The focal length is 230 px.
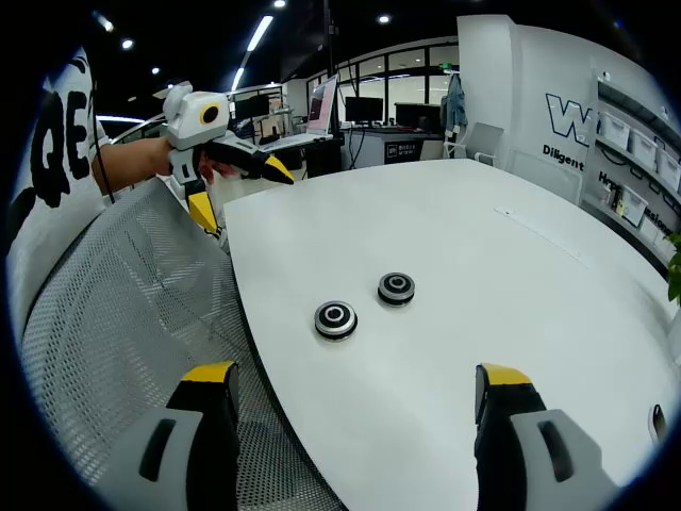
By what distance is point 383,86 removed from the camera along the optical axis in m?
3.322

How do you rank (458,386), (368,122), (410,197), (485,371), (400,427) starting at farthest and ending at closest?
(368,122), (410,197), (458,386), (400,427), (485,371)

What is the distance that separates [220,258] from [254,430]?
274 mm

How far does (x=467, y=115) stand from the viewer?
1851 millimetres

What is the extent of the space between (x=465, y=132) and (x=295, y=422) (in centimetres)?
273.6

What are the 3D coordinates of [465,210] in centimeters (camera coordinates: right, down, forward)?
(26.4, -11.8, 46.2)

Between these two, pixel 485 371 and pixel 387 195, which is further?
pixel 387 195

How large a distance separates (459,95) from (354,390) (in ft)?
8.655

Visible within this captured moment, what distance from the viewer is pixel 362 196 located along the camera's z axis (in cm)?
52.3

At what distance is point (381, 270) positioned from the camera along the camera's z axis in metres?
0.305

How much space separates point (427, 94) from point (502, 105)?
1.741 metres

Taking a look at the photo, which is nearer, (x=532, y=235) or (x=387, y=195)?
(x=532, y=235)

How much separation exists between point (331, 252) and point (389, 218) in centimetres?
15.3

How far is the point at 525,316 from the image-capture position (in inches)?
8.63

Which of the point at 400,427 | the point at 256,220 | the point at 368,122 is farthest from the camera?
the point at 368,122

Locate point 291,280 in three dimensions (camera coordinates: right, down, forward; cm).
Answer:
(-8.0, 2.6, 29.4)

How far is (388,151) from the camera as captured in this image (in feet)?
6.777

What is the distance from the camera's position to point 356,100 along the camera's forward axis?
222.2cm

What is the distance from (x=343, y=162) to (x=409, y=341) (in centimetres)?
258.8

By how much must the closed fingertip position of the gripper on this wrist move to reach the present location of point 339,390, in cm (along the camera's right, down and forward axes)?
(-1.3, 5.2, 5.0)

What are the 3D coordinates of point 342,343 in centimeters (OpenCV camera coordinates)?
(-0.8, 8.2, 21.6)

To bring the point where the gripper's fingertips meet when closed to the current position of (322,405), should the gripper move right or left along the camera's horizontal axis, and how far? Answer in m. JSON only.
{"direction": "left", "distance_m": 0.028}

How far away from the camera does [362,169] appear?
73.2 centimetres

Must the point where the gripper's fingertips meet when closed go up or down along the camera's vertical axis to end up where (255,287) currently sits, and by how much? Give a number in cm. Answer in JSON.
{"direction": "up", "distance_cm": 2.6}

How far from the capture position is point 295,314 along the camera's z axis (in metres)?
0.248

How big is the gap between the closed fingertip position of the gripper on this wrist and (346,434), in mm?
79

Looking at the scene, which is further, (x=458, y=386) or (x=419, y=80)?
(x=419, y=80)
